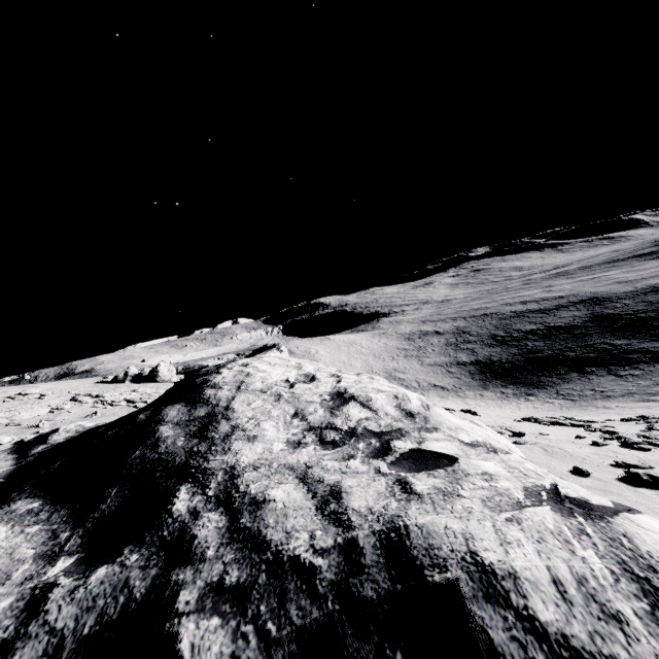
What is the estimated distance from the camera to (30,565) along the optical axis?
3.95 m

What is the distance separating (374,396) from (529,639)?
4.71 m

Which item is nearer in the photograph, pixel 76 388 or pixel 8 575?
pixel 8 575

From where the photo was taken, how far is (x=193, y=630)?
9.69 ft

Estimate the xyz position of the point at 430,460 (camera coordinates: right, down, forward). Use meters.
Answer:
(1.52, 1.97, 4.95)

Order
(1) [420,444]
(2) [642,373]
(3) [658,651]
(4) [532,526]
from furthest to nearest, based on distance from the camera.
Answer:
(2) [642,373] → (1) [420,444] → (4) [532,526] → (3) [658,651]

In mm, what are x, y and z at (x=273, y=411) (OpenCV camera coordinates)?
(-1094, 1595, 6422)

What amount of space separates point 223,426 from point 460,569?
4215 mm

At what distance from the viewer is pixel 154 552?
3.85 metres

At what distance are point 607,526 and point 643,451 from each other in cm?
1519

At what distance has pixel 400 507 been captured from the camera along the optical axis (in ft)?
12.6

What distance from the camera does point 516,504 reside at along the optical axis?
3.77m

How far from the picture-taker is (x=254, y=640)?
287 centimetres

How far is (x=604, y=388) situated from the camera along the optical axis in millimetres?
48844

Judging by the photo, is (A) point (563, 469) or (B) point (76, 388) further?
(B) point (76, 388)

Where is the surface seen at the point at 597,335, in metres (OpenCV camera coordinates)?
(55.87, 1.18, 68.62)

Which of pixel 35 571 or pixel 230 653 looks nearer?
pixel 230 653

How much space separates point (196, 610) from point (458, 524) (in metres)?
2.70

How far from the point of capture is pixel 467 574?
2916 millimetres

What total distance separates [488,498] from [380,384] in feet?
14.3

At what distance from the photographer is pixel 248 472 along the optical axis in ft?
15.7

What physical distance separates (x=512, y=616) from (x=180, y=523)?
3646 mm

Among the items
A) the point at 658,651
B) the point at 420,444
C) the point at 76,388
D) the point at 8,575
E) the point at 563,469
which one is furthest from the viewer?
the point at 76,388
